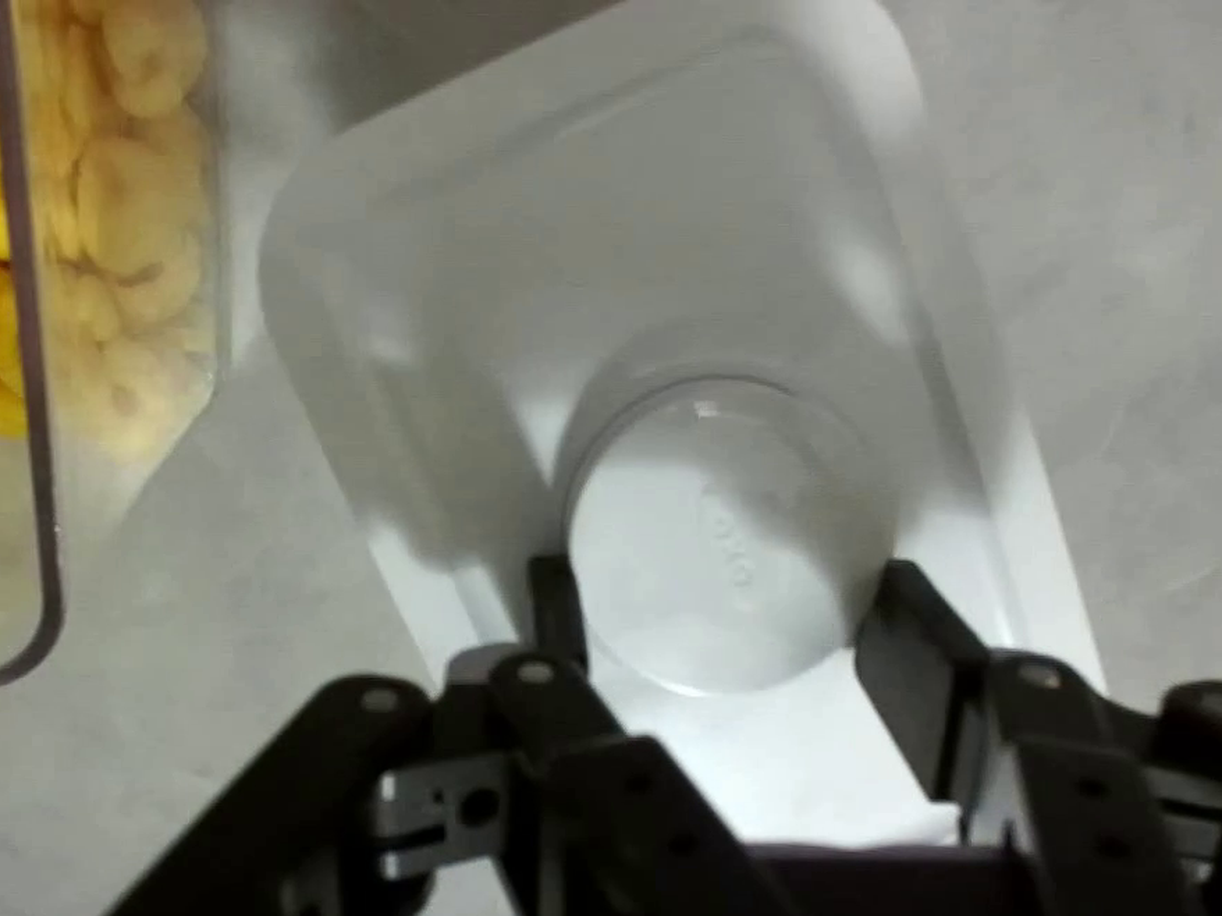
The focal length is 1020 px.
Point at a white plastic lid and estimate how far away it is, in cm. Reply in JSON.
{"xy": [732, 531], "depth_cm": 15.9}
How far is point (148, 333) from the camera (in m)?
0.269
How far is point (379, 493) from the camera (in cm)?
16.6
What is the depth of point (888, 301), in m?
0.159
